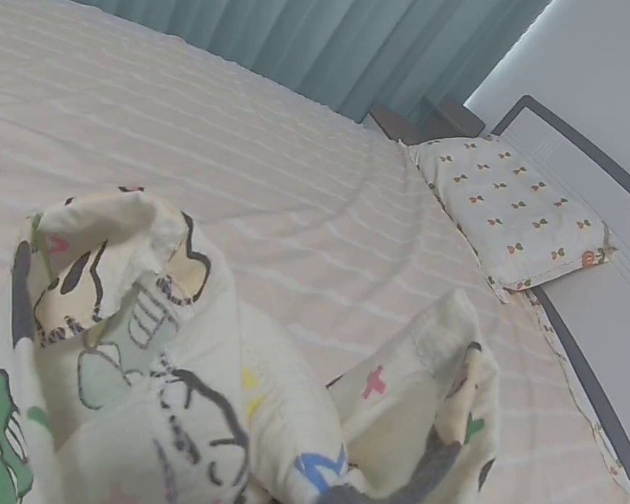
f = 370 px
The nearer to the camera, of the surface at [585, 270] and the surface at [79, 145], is the surface at [79, 145].
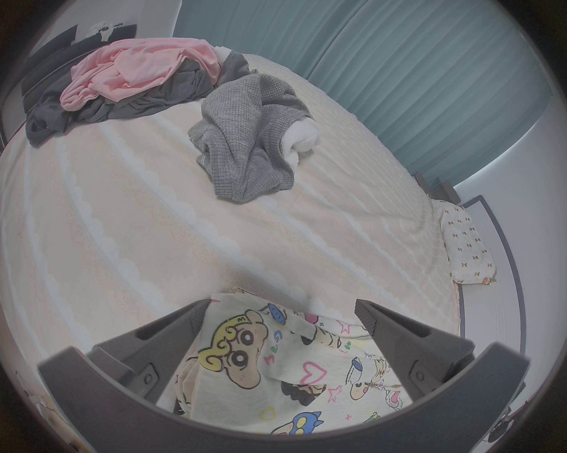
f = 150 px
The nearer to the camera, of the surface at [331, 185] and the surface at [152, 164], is the surface at [152, 164].
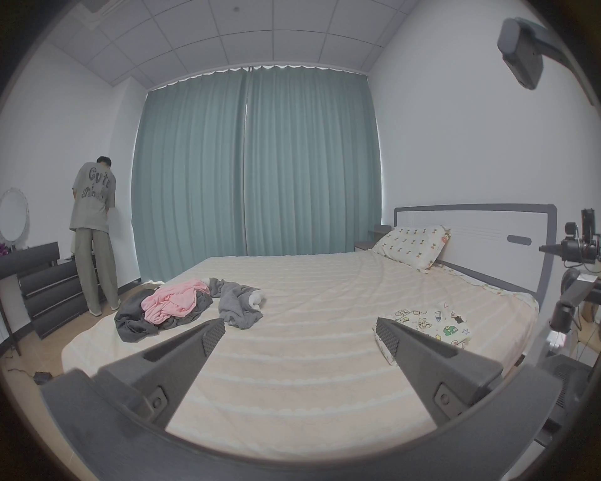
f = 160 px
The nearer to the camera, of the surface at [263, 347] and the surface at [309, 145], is the surface at [263, 347].
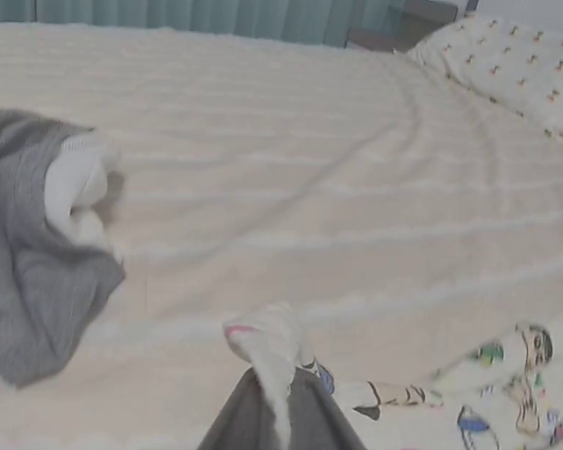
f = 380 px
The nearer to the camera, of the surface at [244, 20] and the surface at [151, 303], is the surface at [151, 303].
